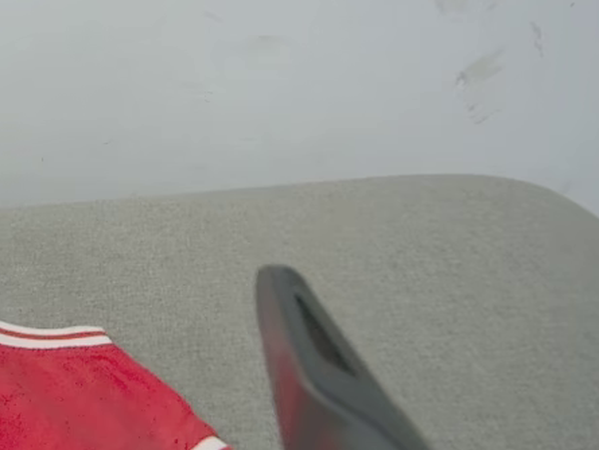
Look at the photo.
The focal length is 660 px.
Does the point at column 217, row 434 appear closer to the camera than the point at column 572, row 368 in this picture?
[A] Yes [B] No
A
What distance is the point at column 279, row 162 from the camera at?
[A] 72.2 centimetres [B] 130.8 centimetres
A
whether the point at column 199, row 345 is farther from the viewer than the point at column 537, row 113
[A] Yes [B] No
B
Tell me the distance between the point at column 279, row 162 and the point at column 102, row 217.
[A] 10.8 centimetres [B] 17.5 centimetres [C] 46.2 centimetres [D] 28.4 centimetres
D
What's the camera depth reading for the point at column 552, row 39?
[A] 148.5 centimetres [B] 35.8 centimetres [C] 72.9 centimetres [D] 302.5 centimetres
C
